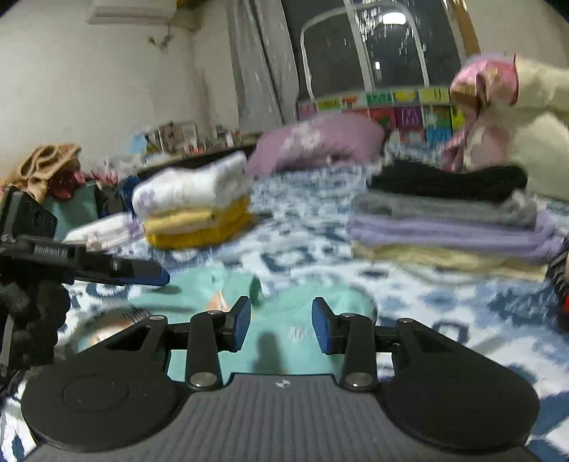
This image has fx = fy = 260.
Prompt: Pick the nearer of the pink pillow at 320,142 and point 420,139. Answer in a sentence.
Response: Comparing the pink pillow at 320,142 and point 420,139, the smaller distance from the camera belongs to the pink pillow at 320,142.

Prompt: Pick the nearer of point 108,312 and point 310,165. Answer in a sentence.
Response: Comparing point 108,312 and point 310,165, the smaller distance from the camera belongs to point 108,312.

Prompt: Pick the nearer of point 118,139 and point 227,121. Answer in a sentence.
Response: Comparing point 118,139 and point 227,121, the smaller distance from the camera belongs to point 118,139.

